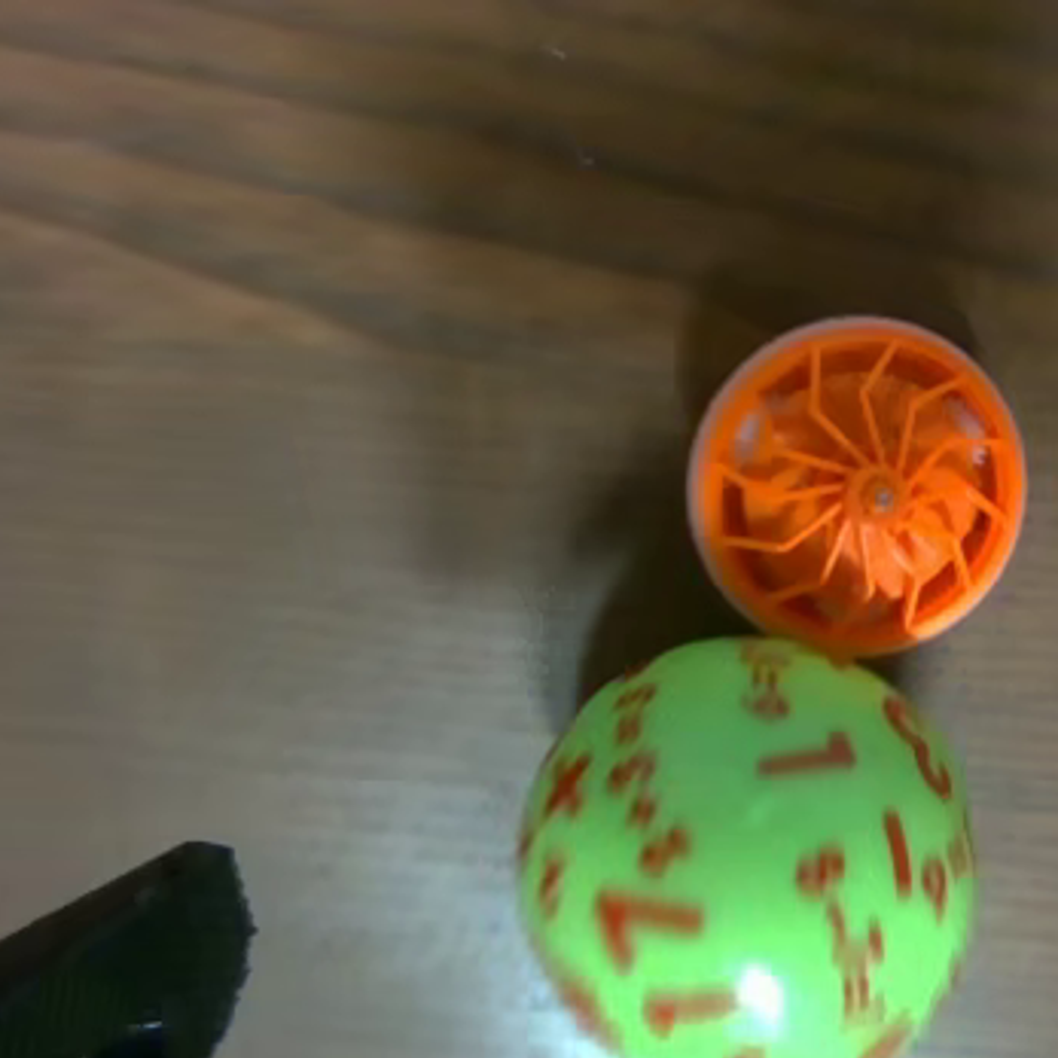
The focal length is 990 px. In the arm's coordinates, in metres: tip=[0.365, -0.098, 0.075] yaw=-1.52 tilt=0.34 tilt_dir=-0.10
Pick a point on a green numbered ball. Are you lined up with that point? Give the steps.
Green numbered ball: at (745, 836)
Going straight down, the gripper lands at: (661, 807)
Offset right in the image ≈ 0.010 m
Offset up in the image ≈ -0.004 m
Image right, in the arm's axes = (cos(yaw), sin(yaw)) = (cos(-1.52), sin(-1.52)) = (0.051, -0.999)
Image up, in the arm's axes = (-sin(yaw), cos(yaw)) = (0.999, 0.051)
Move = offset right × image right + offset up × image up = 0.010 × (0.051, -0.999) + (-0.004) × (0.999, 0.051) = (-0.003, -0.010) m
New position = tip + move = (0.365, -0.098) + (-0.003, -0.010) = (0.362, -0.108) m
Distance to move = √((-0.003)² + (-0.010)²) = 0.010 m
Lined up (within 0.02 m)? 0.010 < 0.02, so yes
